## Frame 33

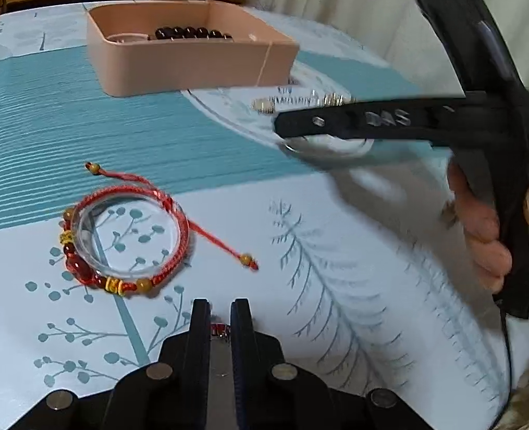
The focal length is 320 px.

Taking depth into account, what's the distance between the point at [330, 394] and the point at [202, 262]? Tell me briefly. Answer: Somewhere around 9.8 centimeters.
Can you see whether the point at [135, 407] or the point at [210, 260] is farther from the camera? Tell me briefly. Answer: That's the point at [210, 260].
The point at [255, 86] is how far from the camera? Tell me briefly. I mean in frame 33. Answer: The camera is 28.9 centimeters from the point at [255, 86].
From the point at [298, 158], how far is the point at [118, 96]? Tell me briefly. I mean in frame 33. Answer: About 14.5 centimeters.
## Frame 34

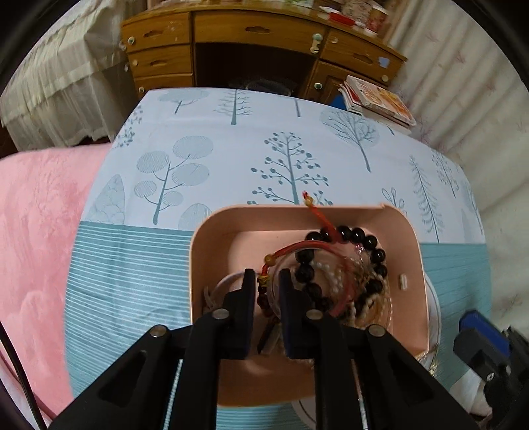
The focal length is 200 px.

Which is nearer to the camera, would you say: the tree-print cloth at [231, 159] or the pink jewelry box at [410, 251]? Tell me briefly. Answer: The pink jewelry box is closer.
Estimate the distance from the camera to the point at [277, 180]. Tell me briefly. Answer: Somewhere near 19.3 centimeters.
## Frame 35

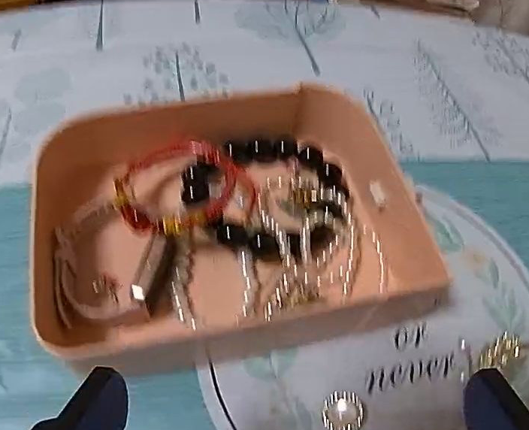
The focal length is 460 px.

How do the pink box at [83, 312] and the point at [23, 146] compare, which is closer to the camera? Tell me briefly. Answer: The pink box at [83, 312] is closest.
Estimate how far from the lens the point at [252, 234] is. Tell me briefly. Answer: Roughly 22.7 centimeters.
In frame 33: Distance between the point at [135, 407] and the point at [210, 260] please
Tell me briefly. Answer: 9.8 centimeters or so.
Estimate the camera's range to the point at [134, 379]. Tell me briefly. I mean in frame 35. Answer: I'd say 19.7 centimeters.
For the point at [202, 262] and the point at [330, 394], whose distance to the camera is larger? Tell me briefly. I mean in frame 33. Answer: Farther: the point at [202, 262]
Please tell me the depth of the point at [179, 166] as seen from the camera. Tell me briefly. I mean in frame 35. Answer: The camera is 26.6 centimeters from the point at [179, 166].
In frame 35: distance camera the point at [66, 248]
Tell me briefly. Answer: It's about 21.1 centimeters away.
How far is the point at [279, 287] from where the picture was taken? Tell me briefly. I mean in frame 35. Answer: About 22.8 centimeters from the camera.
